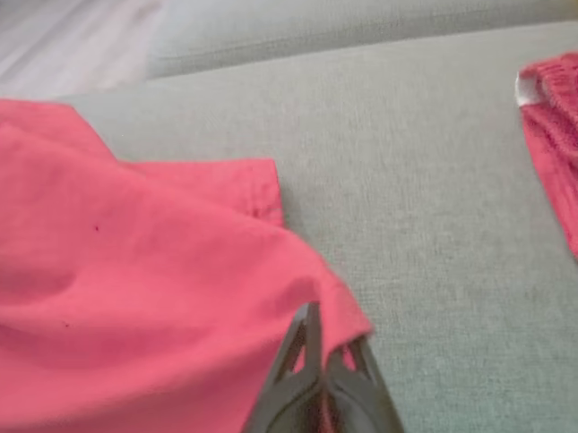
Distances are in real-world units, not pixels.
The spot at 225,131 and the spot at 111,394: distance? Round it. That's roughly 20 centimeters.
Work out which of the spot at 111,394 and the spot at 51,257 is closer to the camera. The spot at 111,394.
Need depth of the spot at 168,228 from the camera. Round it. Roughly 17 centimeters from the viewpoint.
